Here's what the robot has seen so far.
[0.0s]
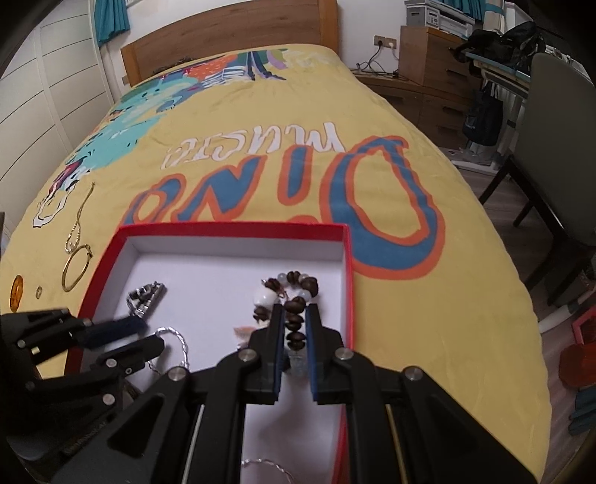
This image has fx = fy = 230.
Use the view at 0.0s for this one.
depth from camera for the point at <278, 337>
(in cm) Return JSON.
{"estimate_cm": 9.1}
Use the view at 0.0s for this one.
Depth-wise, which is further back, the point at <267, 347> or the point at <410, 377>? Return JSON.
{"estimate": "point at <267, 347>"}
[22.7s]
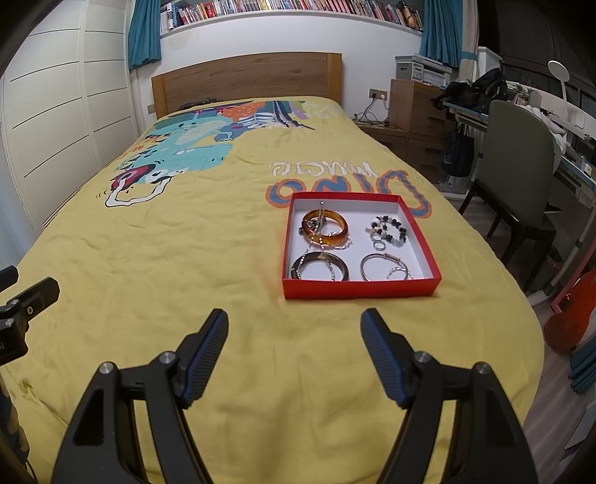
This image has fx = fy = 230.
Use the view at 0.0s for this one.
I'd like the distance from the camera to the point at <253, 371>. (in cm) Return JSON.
{"estimate_cm": 7.3}
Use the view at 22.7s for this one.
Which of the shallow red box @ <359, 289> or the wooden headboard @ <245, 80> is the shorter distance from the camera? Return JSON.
{"estimate": "shallow red box"}
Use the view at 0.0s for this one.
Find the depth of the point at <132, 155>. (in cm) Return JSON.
{"estimate_cm": 35.2}
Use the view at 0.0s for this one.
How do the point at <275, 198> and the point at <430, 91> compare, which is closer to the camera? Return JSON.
{"estimate": "point at <275, 198>"}
